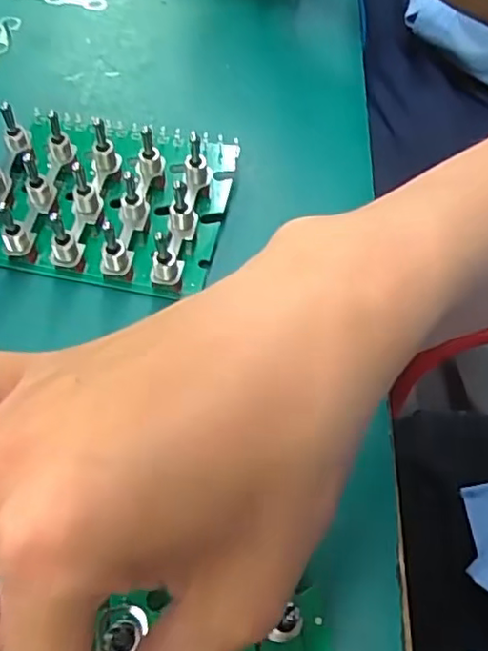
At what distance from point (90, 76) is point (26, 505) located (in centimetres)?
37.4

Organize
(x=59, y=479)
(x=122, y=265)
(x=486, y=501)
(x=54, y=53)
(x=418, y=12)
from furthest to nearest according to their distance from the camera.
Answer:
1. (x=418, y=12)
2. (x=54, y=53)
3. (x=486, y=501)
4. (x=122, y=265)
5. (x=59, y=479)

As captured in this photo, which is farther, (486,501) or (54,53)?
(54,53)

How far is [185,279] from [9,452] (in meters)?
0.186

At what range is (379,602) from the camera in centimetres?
23.6

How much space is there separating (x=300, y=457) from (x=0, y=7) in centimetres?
48.3

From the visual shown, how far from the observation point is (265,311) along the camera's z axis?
15.6 cm

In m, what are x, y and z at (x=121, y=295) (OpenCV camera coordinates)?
(-0.062, -0.015, 0.320)

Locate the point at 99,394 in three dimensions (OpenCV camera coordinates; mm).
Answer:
(-35, 16, 150)

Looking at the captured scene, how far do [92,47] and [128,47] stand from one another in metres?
0.026

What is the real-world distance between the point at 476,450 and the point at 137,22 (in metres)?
0.402

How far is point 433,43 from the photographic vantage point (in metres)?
0.603

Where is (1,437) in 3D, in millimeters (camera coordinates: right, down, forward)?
(-59, 28, 153)

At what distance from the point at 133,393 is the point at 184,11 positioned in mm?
433

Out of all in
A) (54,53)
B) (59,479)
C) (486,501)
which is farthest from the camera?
(54,53)

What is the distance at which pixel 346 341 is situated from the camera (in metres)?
0.150

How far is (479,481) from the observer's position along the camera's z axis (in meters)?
0.408

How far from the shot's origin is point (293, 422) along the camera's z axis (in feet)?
0.471

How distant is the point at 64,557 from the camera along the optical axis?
128 mm

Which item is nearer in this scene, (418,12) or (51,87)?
(51,87)

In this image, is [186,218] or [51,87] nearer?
[186,218]

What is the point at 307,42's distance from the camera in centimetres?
45.4

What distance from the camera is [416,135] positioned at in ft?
1.964
